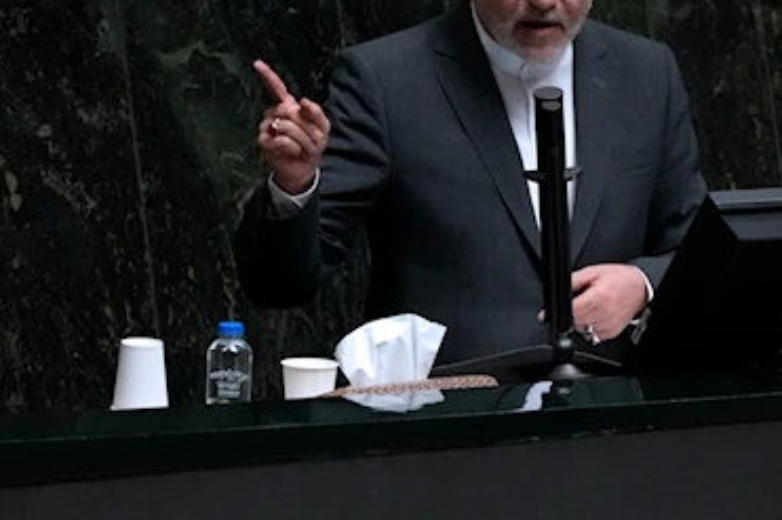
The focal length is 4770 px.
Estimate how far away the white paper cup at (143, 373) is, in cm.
699.6
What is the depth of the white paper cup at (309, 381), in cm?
701.6
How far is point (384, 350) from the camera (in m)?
6.727
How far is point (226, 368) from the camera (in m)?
7.734
